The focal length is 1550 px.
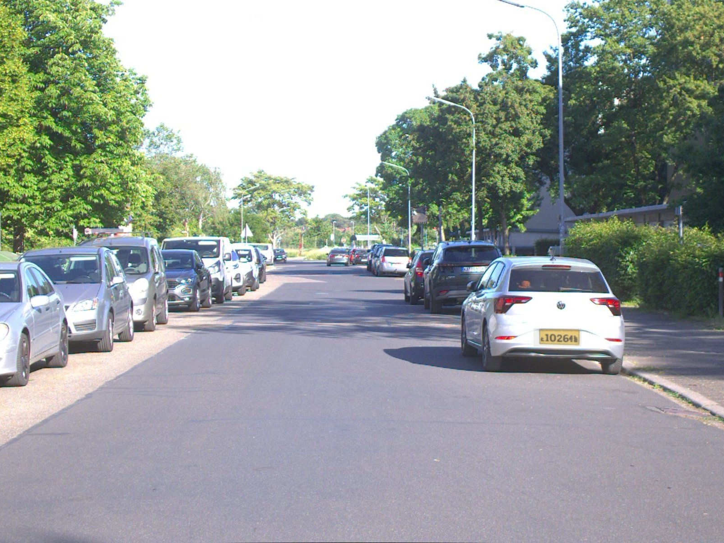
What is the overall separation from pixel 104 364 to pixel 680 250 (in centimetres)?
1498

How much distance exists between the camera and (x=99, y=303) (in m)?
22.8

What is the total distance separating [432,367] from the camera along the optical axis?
64.9 ft

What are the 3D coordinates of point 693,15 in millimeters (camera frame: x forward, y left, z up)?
(71570, -15306, 11711)

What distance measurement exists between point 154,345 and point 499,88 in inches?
2240

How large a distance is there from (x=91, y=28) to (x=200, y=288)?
579 inches

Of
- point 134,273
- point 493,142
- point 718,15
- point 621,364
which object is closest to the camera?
point 621,364

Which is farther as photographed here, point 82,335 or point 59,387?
point 82,335

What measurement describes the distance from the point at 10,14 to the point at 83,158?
9.19 m

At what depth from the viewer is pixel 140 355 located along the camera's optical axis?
2200 centimetres

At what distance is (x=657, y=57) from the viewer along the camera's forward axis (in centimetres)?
7731

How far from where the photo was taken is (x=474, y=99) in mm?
78908

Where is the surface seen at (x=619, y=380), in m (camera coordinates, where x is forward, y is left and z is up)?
(18.55, -3.08, -1.30)

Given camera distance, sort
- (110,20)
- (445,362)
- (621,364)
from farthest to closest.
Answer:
(110,20)
(445,362)
(621,364)

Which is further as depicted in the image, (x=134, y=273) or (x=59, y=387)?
(x=134, y=273)

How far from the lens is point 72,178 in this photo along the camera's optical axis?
48.6 m

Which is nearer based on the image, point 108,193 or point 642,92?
point 108,193

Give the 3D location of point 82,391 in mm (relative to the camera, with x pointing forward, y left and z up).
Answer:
(16717, 3024, -1281)

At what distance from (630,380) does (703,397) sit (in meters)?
2.43

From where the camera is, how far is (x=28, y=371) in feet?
56.7

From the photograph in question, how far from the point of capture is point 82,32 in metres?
47.9

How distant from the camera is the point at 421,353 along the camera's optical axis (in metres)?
22.0

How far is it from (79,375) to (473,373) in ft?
15.8
